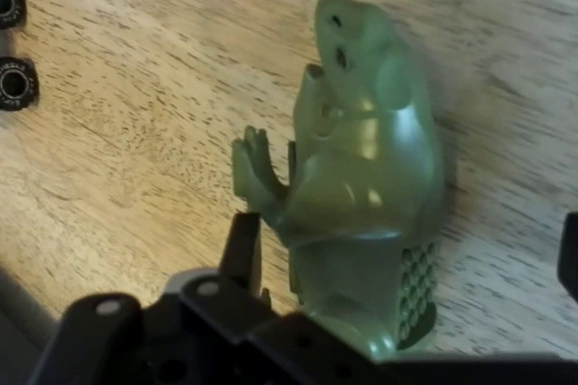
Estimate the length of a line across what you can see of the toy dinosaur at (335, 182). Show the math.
Physical span ≈ 5.9 cm
Edge pixels: (248, 204), (446, 155)
Apparent span = √((446 - 248)² + (204 - 155)²) = 204 px
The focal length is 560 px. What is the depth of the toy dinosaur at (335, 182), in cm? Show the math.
Depth = focal length · physical span / apparent span = 560 · 5.9 / 204 = 16.2 cm
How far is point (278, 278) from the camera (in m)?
0.229
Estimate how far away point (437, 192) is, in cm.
15.9
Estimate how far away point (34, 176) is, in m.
0.315
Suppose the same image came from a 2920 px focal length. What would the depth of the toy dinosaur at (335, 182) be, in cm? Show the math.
Depth = focal length · physical span / apparent span = 2920 · 5.9 / 204 = 84.5 cm
